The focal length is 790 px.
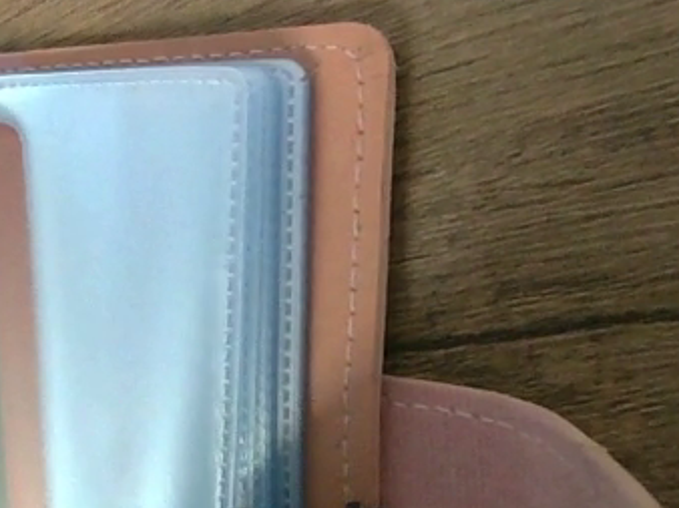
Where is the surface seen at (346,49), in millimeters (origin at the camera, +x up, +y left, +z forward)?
(24, -1, 92)

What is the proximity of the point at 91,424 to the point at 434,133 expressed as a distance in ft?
0.190

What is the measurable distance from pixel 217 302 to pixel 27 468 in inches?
1.59

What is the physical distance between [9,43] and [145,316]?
52 mm

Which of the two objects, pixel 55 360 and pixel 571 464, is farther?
pixel 55 360

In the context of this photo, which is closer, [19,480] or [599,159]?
[599,159]

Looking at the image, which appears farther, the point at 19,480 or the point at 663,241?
the point at 19,480

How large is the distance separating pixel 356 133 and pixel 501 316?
0.026 m

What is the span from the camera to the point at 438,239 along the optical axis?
9.1cm

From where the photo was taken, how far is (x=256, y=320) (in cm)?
9.2

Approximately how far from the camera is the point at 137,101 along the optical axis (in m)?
0.096

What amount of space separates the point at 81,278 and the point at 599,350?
0.210 ft

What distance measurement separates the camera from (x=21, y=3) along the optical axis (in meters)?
0.116

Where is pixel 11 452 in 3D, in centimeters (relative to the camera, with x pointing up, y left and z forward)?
(-2.8, 4.6, 10.7)

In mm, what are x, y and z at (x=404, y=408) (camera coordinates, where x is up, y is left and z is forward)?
(-18, -7, 91)

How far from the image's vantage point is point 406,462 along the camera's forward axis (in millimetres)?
91

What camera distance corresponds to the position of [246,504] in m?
0.094

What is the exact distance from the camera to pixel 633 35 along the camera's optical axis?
81 mm

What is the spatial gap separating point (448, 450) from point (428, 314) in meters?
0.016

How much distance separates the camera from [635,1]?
8.0cm

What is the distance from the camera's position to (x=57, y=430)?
4.11 inches
